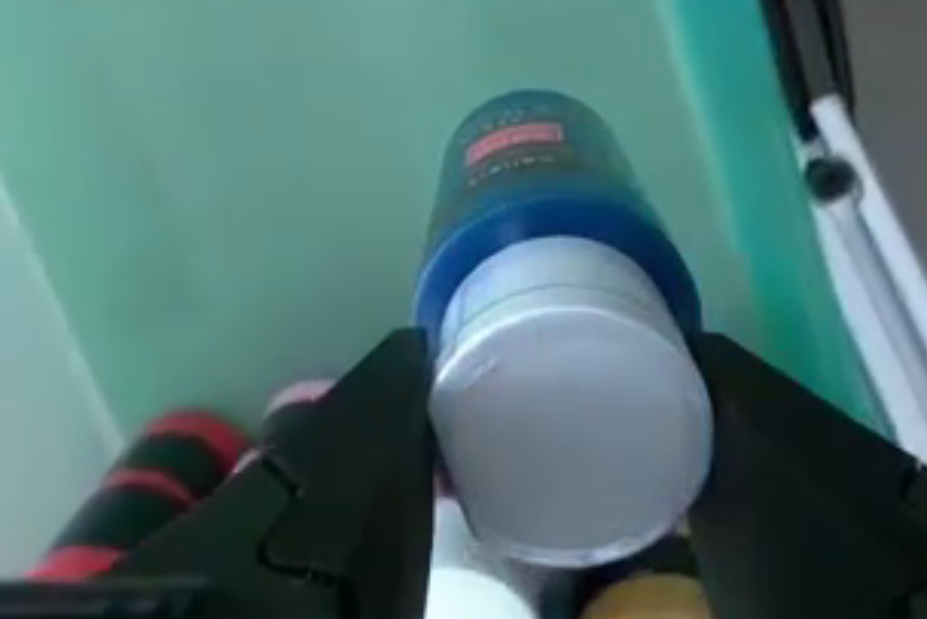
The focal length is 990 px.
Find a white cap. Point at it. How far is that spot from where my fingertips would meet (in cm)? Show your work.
Where the fingertips would meet: at (555, 397), depth ≈ 11.0 cm
White cap: at (568, 394), depth ≈ 8.9 cm
Forward = object depth − fingertip depth = 8.9 − 11.0 = -2.1 cm
Right of the fingertips ≈ -0.1 cm
Down from the fingertips ≈ -0.4 cm
Total distance = √(forward² + right² + down²) = √((-2.1)² + (-0.1)² + (-0.4)²) = 2.1 cm
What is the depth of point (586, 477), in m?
0.091
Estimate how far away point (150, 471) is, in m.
0.231
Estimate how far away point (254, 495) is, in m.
0.070
